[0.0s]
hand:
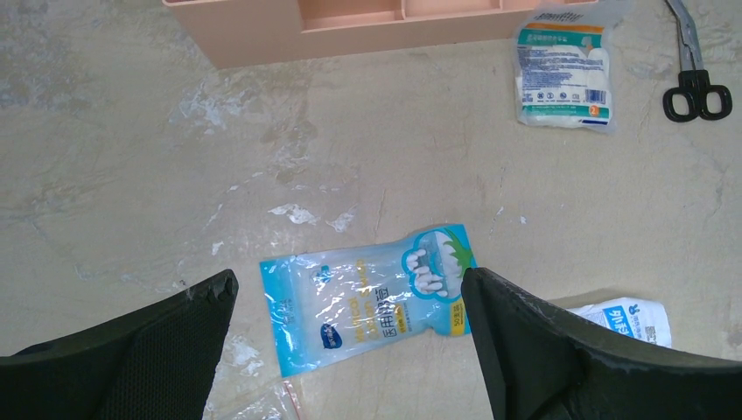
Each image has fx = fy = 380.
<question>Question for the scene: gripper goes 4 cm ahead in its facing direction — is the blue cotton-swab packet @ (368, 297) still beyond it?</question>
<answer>Yes.</answer>
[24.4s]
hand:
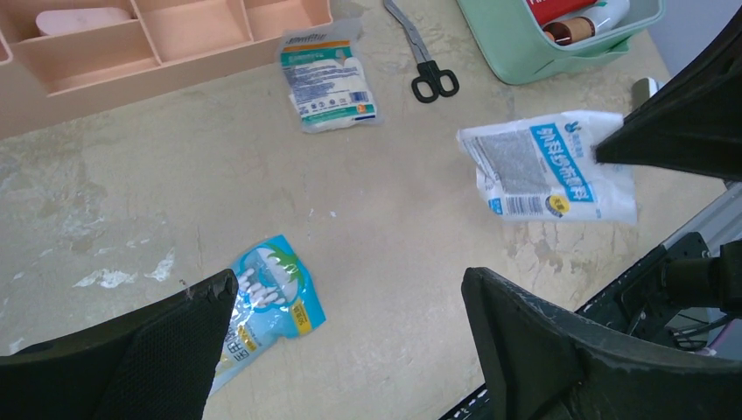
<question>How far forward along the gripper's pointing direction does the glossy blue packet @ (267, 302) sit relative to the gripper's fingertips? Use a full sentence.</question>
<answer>The gripper's remaining advance to be level with the glossy blue packet @ (267, 302) is 7.8 cm.</answer>
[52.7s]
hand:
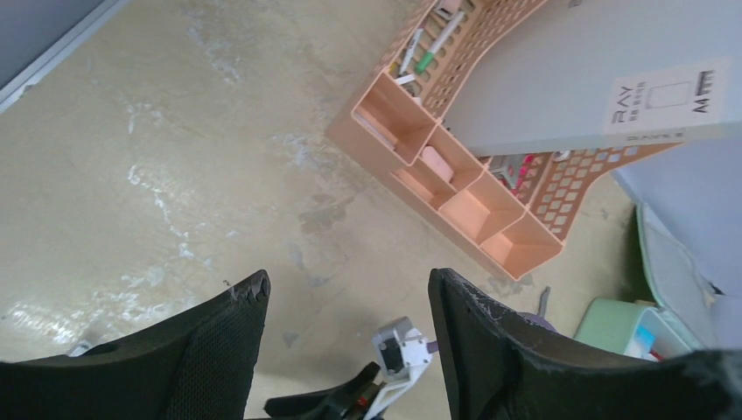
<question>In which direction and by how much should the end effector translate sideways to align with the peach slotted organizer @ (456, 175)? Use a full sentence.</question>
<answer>Centering the tool tip on the peach slotted organizer @ (456, 175) calls for a sideways translation of 10.7 cm to the right.</answer>
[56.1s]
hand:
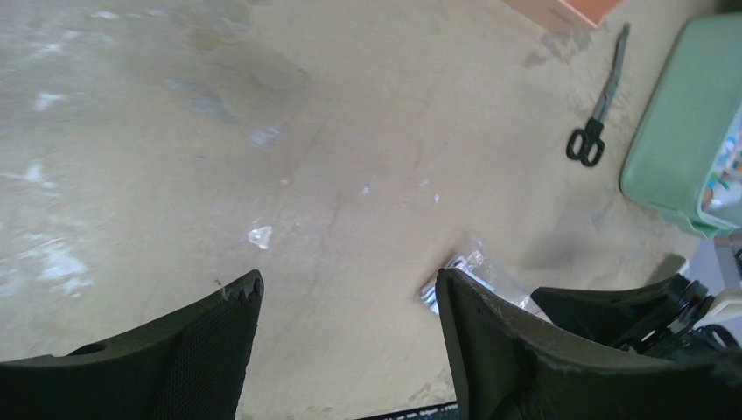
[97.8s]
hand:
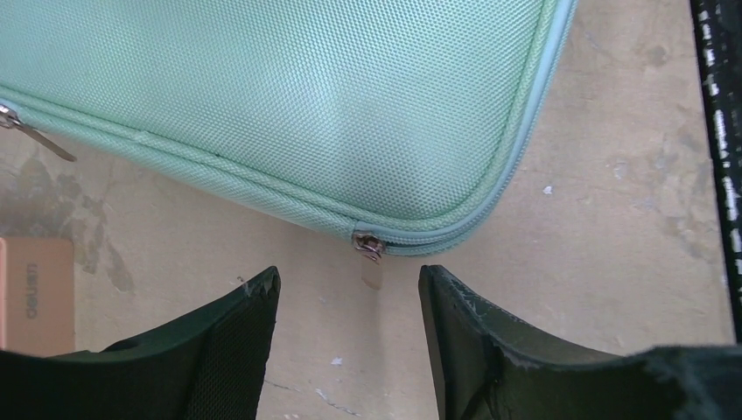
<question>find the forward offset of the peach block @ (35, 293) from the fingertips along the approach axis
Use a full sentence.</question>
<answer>Moving straight along its axis, the tool tip reaches the level of the peach block @ (35, 293) after 3.0 cm.</answer>
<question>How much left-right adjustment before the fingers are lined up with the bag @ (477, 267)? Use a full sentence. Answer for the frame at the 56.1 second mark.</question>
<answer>I need to move sideways to line up with the bag @ (477, 267), and the move is 10.8 cm to the right.</answer>
